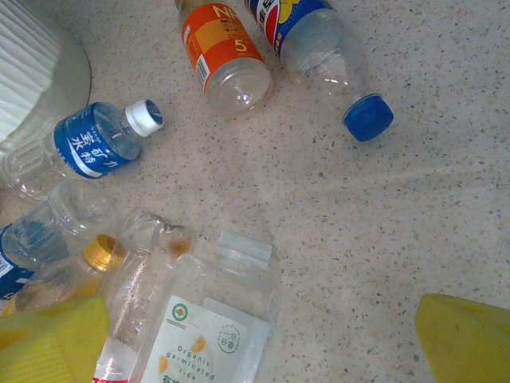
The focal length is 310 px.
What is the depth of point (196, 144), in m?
0.30
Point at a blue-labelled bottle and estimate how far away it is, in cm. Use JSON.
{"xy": [96, 144], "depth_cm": 27.2}
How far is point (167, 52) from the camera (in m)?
0.35
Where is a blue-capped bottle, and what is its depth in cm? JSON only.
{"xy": [319, 40], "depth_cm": 22.4}
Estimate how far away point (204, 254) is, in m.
0.27
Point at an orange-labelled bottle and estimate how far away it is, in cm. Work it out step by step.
Position in the image: (227, 52)
Edges: (192, 66), (249, 37)
Size in the image = √((249 − 192)² + (66 − 37)²) = 64 px
Real size ≈ 5.4 cm
Depth = focal length × real size ÷ size in the image = 310 × 5.4 ÷ 64 = 26.2 cm
